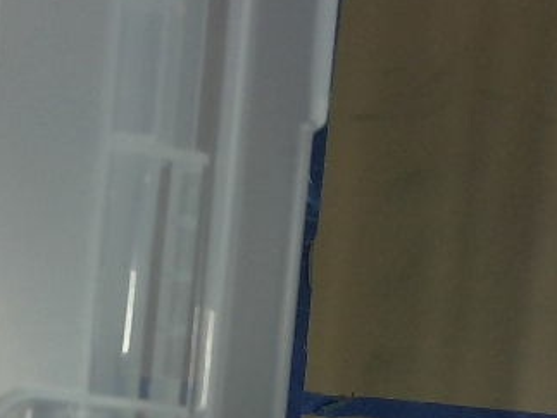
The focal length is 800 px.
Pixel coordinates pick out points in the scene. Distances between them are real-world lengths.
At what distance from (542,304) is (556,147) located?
0.209ft

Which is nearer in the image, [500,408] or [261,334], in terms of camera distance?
[261,334]

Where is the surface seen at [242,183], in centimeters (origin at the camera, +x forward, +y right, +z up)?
(20.5, -0.9, 0.6)

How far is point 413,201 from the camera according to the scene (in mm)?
328

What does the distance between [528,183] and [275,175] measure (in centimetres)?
16.4

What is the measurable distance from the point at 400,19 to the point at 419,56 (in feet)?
0.053

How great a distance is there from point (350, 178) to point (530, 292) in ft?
0.286

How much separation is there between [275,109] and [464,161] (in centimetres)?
14.7

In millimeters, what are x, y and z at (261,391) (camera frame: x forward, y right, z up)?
(202, -4, -46)

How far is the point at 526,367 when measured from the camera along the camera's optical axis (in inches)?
12.99

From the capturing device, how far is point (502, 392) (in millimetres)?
329

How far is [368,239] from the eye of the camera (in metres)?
0.327

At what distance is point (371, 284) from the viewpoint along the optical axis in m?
0.327

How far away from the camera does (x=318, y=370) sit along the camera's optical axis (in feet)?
1.066

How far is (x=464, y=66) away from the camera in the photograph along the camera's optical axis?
0.330m

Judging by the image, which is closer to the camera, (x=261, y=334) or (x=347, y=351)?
(x=261, y=334)

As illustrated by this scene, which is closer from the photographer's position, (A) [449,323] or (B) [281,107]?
(B) [281,107]

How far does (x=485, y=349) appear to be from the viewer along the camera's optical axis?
1.080ft

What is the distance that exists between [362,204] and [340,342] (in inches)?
2.24

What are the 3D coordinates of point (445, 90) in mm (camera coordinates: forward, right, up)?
(330, 67, 47)

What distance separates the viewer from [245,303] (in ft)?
0.665
